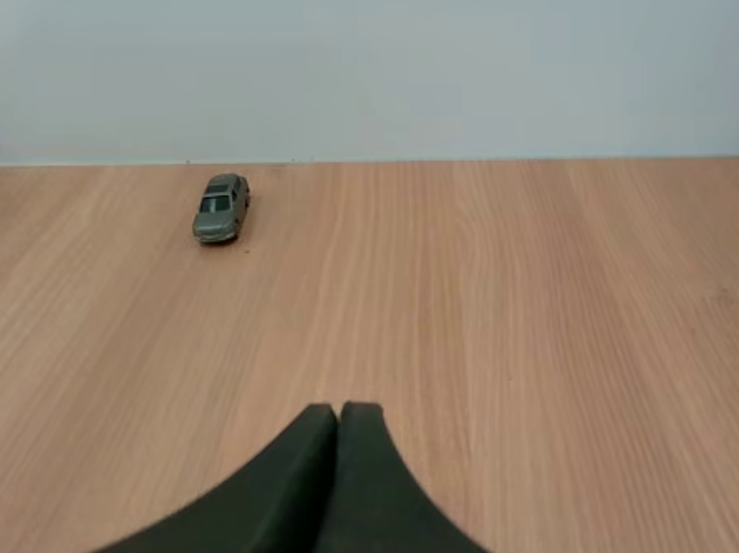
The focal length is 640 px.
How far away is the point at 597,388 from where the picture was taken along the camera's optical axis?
0.290 meters

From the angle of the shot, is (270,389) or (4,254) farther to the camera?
(4,254)

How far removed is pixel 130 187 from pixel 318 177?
0.448ft

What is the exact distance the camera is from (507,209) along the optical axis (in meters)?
0.421

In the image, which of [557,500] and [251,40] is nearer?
[557,500]

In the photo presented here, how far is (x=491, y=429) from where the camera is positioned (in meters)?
0.277

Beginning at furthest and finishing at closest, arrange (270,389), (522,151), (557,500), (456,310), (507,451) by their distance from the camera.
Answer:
(522,151) → (456,310) → (270,389) → (507,451) → (557,500)

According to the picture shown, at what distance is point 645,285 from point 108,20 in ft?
1.269

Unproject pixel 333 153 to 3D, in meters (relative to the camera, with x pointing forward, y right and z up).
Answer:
(0.489, -0.026, 0.094)

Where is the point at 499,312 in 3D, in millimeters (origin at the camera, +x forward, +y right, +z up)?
(338, 69, -19)

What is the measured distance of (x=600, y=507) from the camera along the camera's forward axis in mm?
242

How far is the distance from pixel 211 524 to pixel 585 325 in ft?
0.937

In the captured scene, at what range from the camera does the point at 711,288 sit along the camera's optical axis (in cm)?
34.1

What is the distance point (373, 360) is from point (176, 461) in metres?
0.099

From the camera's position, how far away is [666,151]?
1.540 feet

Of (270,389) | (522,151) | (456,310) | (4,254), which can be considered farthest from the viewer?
(522,151)

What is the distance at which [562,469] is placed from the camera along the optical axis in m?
0.258

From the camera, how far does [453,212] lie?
421 mm

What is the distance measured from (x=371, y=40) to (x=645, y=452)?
0.313 meters

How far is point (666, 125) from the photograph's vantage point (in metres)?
0.456

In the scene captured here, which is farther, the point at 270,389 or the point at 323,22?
the point at 323,22

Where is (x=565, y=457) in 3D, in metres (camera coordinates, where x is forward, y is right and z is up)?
(0.262, 0.081, -0.075)

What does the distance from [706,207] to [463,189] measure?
16.2cm
